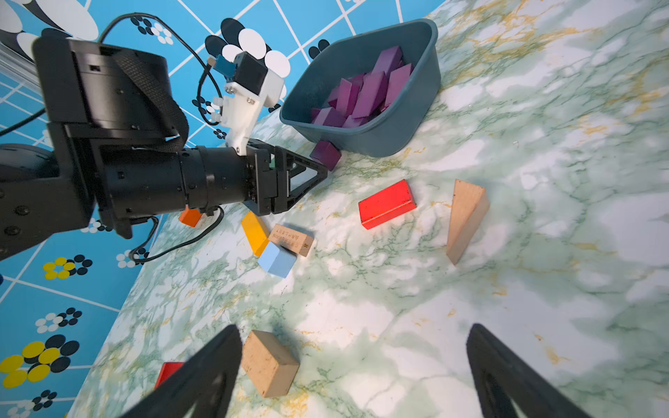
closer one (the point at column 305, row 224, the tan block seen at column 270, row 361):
tan block seen at column 270, row 361
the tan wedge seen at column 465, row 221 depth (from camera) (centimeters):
18.2
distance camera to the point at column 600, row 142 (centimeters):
18.5
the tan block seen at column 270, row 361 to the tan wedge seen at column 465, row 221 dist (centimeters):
21.1
